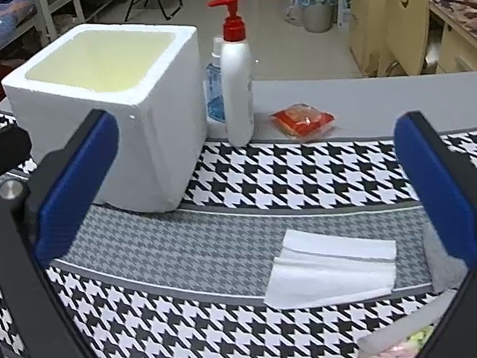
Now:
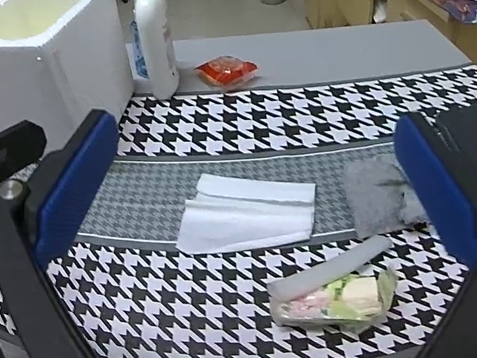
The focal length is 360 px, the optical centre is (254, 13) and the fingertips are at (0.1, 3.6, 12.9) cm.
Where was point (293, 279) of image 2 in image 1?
[381, 332]
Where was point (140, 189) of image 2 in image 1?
[223, 243]
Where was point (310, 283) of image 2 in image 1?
[395, 335]
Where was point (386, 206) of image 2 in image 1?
[460, 262]
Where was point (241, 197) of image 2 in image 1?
[326, 253]
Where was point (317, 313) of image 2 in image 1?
out of view
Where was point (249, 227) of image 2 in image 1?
[336, 283]
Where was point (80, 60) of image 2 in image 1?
[168, 114]
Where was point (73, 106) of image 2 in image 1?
[158, 161]
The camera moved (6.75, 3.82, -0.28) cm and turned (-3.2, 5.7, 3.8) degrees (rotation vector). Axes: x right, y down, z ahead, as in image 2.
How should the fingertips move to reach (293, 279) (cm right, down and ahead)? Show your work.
Match in image 1: (381, 332)
Lens distortion: too large to triangulate
Depth by eye ≈ 20.7 cm
Right of the camera ≈ 2.9 cm
Down from the camera ≈ 19.2 cm
From the fingertips = (right, down, depth) − fingertips = (2.9, 19.2, 20.7) − (0.1, 3.6, 12.9) = (2.8, 15.6, 7.8) cm
Would the fingertips close on that exact spot? no
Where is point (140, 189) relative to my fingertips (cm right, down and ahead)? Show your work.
Match in image 1: (223, 243)
Lens distortion: too large to triangulate
Depth by eye ≈ 32.1 cm
Right of the camera ≈ -11.5 cm
Down from the camera ≈ 17.9 cm
From the fingertips = (right, down, depth) − fingertips = (-11.5, 17.9, 32.1) − (0.1, 3.6, 12.9) = (-11.6, 14.3, 19.2) cm
Would the fingertips close on that exact spot? no
